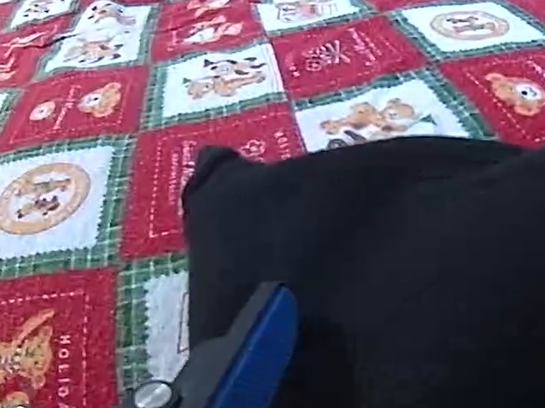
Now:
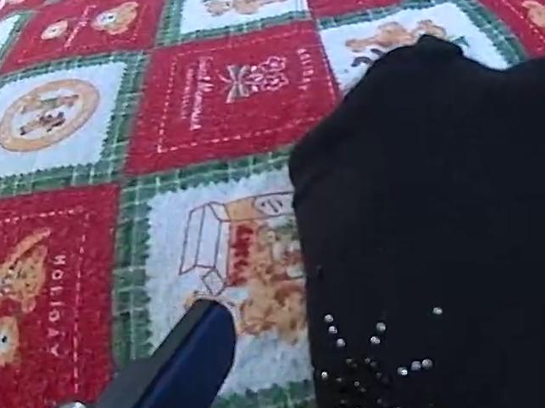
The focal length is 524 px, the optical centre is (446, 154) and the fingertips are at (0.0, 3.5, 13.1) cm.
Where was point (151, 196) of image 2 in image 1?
[146, 280]
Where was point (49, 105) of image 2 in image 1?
[42, 188]
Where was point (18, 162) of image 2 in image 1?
[17, 245]
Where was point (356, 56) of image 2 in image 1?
[330, 138]
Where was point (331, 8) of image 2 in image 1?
[306, 89]
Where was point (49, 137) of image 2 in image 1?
[46, 221]
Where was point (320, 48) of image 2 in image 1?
[296, 130]
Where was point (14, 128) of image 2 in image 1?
[11, 211]
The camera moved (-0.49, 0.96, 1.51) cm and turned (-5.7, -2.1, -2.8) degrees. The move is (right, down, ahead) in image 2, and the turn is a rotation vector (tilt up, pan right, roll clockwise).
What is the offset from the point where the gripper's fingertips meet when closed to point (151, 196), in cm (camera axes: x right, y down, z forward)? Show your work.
In image 1: (146, 280)
Lens distortion: too large to triangulate
Estimated depth: about 15.9 cm
Right of the camera: about -10.1 cm
Down from the camera: about 1.5 cm
Offset = (right, down, depth) - fingertips = (-10.1, 1.5, 15.9) - (0.0, 3.5, 13.1) = (-10.1, -2.0, 2.8) cm
Would the fingertips close on that exact spot? no
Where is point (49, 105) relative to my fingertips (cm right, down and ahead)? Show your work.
In image 1: (42, 188)
Lens distortion: too large to triangulate
Estimated depth: about 18.7 cm
Right of the camera: about -18.1 cm
Down from the camera: about -2.2 cm
Offset = (right, down, depth) - fingertips = (-18.1, -2.2, 18.7) - (0.0, 3.5, 13.1) = (-18.1, -5.7, 5.6) cm
Would the fingertips close on that exact spot? no
